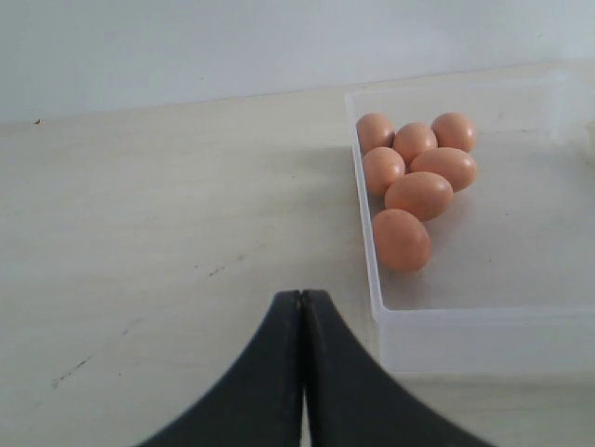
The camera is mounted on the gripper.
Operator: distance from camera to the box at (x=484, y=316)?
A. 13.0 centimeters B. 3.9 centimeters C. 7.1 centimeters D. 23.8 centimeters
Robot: D. 23.8 centimeters
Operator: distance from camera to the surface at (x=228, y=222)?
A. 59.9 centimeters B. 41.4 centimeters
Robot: B. 41.4 centimeters
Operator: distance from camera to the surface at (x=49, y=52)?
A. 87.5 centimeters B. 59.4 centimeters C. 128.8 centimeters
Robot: B. 59.4 centimeters
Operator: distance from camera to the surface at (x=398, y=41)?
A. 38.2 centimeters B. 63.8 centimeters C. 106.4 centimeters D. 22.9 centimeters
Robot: B. 63.8 centimeters
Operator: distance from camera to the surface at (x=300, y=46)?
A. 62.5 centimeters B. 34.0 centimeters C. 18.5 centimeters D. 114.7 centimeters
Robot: A. 62.5 centimeters
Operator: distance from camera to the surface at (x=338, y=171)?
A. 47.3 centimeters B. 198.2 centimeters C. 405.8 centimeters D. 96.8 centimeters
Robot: A. 47.3 centimeters
